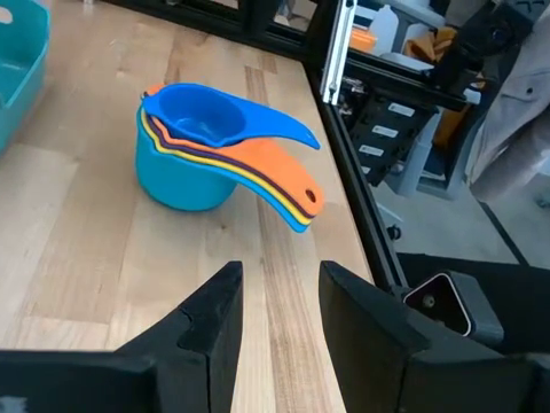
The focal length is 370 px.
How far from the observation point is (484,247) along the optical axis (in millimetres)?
2034

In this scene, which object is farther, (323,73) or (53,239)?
(323,73)

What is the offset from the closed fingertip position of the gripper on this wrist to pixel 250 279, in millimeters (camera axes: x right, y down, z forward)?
(-18, 30, 145)

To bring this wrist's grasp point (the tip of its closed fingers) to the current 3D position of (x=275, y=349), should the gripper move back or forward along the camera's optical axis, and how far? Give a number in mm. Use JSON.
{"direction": "forward", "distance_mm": 117}

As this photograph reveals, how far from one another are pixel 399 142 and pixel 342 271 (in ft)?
2.03

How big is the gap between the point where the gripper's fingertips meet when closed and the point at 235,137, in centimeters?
15.6

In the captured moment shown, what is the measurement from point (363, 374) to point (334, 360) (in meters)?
0.02

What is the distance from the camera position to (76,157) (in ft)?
0.87

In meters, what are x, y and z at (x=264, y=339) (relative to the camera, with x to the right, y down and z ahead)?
(-0.007, 0.082, 0.229)

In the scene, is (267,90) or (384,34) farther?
(384,34)

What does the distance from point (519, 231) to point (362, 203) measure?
2388 millimetres

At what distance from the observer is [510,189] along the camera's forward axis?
1197 millimetres

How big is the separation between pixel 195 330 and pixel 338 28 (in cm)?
50.2

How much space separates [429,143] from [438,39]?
47.6 cm

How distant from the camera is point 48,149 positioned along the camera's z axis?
26.1cm

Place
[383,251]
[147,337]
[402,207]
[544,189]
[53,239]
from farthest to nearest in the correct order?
[544,189] → [402,207] → [383,251] → [53,239] → [147,337]

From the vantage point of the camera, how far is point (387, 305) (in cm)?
7.8

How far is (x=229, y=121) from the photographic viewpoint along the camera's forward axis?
0.27m

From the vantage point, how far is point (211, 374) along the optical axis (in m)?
0.06

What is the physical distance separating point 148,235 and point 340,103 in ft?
1.53

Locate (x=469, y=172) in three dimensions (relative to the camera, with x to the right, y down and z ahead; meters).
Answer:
(0.584, -0.102, 1.167)

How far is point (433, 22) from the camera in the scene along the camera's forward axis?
1360mm

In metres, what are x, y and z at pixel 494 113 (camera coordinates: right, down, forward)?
(0.561, -0.240, 0.997)

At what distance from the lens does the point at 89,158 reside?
271mm

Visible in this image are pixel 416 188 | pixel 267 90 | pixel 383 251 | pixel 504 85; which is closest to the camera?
pixel 383 251

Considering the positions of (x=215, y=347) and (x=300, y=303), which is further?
(x=300, y=303)

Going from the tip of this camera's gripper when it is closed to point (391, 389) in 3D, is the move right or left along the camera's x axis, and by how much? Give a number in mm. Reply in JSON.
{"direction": "right", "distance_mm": 19}
